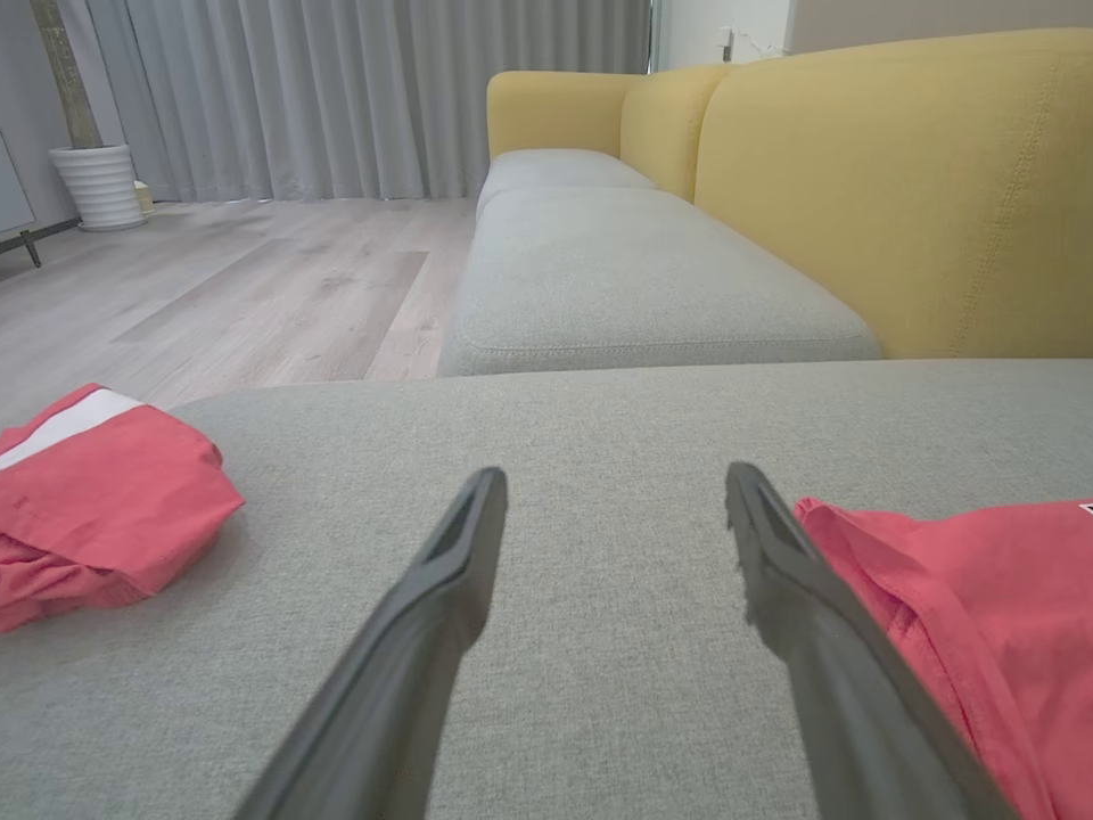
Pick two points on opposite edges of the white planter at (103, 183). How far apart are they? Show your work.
True size ≈ 30.7 cm
Edges: (71, 196), (135, 171)
Size in pixels = √((135 - 71)² + (196 - 171)²) = 69 px
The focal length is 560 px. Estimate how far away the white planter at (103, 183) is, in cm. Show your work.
Depth = focal length · true size / size in pixels = 560 · 30.7 / 69 = 249.2 cm
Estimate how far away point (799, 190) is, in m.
0.991
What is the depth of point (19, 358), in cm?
136.0
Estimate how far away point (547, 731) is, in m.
0.210
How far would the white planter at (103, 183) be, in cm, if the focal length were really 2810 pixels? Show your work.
Depth = focal length · true size / size in pixels = 2810 · 30.7 / 69 = 1250.2 cm
